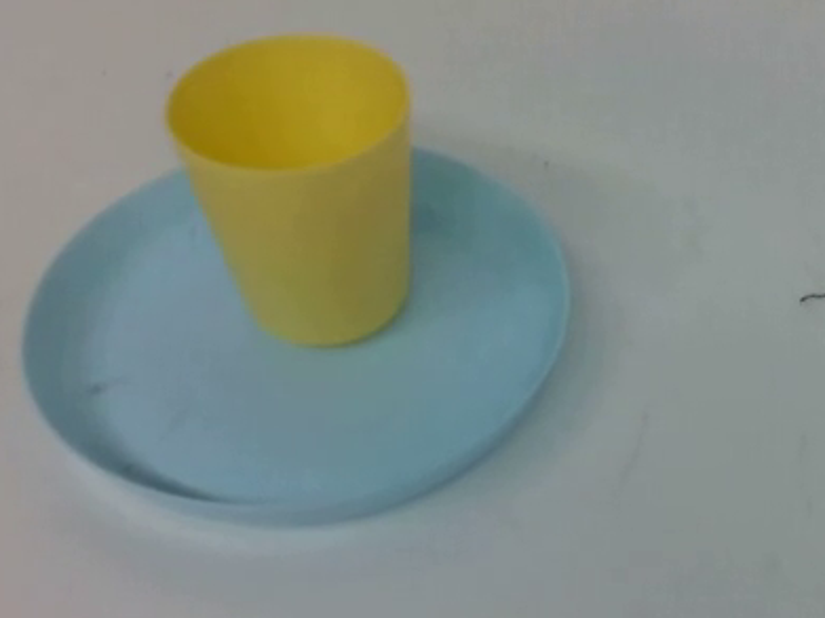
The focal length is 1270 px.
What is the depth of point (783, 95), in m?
0.551
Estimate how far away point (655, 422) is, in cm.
43.2
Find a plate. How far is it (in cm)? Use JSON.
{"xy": [427, 401], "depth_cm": 44.0}
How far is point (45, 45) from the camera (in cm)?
58.3
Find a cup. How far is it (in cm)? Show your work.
Position in the image: (307, 188)
Edges: (288, 36), (288, 338)
Apparent size = 338 − 36 = 302 px
Actual size ≈ 10.1 cm
Depth = focal length × actual size ÷ apparent size = 1270 × 10.1 ÷ 302 = 42.5 cm
